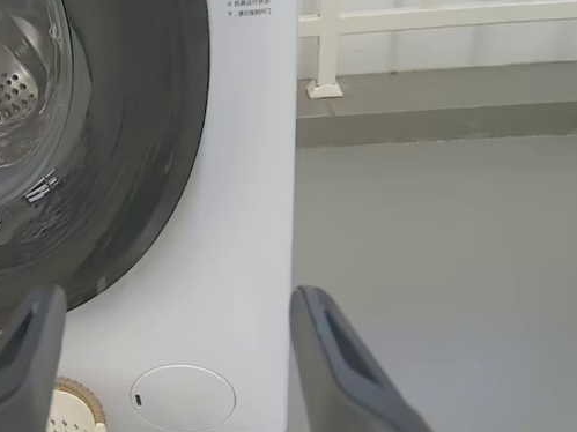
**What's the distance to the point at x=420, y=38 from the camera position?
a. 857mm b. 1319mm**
b

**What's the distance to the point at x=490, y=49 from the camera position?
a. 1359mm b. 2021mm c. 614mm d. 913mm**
a

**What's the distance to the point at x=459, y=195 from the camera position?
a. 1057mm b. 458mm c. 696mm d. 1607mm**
a

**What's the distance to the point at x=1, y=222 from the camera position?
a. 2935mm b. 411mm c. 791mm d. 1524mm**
b

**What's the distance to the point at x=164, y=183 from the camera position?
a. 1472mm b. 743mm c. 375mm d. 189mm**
c

